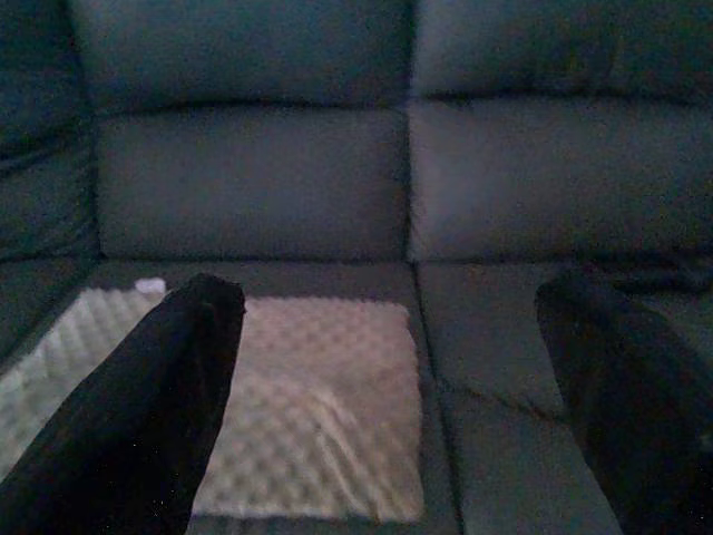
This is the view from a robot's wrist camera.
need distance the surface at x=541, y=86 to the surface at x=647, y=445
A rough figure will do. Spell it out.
seven hundred seventy-four millimetres
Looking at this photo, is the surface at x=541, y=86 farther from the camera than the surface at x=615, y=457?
yes
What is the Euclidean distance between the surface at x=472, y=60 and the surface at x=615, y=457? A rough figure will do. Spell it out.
seven hundred twenty-nine millimetres
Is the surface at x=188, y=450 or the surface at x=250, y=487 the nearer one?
the surface at x=188, y=450
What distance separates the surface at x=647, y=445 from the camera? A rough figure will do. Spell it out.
sixty-five millimetres
